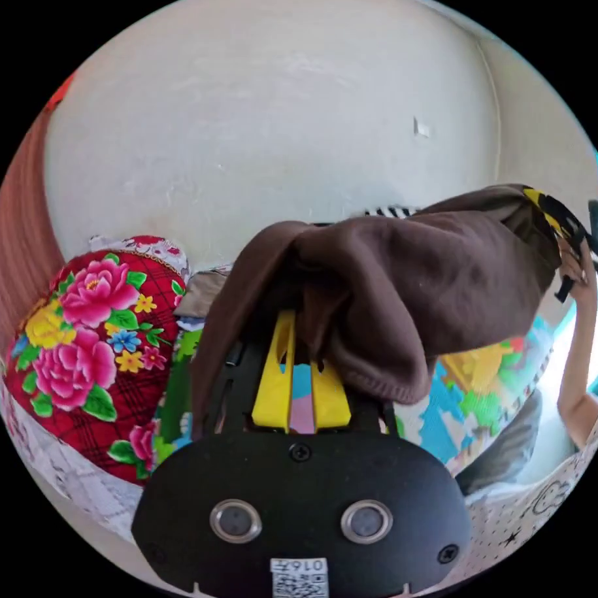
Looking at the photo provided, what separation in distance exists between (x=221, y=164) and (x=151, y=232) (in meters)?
0.483

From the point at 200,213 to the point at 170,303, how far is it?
1.545 ft

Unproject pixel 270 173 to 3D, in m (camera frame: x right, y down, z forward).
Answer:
(-0.135, -0.585, 0.745)

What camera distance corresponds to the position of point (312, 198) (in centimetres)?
86.0

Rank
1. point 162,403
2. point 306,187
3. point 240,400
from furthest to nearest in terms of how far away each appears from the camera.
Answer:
1. point 306,187
2. point 162,403
3. point 240,400

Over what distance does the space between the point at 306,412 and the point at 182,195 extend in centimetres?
98.6

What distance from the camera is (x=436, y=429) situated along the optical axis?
0.278m

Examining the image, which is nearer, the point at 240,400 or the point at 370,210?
the point at 240,400

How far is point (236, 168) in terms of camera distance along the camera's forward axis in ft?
2.267

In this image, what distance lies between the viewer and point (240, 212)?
82.7cm

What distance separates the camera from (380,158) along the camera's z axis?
30.04 inches

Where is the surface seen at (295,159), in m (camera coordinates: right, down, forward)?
(-0.024, -0.654, 0.723)

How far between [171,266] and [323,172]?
0.819 metres

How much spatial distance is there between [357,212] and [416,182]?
18.49 inches

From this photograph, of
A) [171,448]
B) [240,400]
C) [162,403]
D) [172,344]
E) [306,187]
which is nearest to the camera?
[240,400]

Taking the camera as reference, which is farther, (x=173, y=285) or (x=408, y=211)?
(x=408, y=211)

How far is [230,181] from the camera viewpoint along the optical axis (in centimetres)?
72.2

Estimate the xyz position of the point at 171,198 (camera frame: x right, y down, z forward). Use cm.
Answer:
(-60.3, -47.8, 67.7)

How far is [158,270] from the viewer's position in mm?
595

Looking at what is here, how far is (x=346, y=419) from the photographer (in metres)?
0.058

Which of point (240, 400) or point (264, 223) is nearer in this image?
point (240, 400)

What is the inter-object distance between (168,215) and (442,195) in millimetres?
1665

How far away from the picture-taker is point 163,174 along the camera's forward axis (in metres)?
0.598
